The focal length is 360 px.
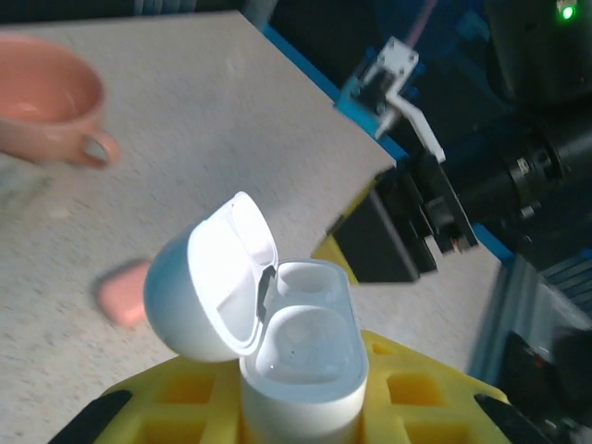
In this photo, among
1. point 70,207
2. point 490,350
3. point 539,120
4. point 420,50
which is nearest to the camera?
point 539,120

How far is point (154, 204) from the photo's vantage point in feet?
1.282

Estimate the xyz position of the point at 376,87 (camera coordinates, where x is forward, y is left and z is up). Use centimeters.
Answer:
(21.9, -4.9, 8.2)

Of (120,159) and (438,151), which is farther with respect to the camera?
(120,159)

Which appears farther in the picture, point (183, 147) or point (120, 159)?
point (183, 147)

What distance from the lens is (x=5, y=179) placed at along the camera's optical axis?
0.953 ft

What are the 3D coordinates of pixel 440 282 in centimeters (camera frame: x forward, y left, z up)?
(54.1, -21.8, -9.2)

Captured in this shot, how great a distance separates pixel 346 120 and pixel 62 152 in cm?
48.5

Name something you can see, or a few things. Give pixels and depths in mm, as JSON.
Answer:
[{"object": "white charging case", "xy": [305, 355], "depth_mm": 65}]

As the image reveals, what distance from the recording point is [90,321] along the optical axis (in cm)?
30.0

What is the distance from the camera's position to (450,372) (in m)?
0.067

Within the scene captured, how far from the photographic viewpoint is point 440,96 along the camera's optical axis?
651 millimetres

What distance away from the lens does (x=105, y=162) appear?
349mm

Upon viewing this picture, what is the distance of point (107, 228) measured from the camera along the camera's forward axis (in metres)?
0.352

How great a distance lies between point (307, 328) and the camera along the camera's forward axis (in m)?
0.071

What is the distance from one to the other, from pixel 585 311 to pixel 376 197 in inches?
28.01

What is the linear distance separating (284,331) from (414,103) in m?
0.698

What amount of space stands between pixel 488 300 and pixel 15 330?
603mm
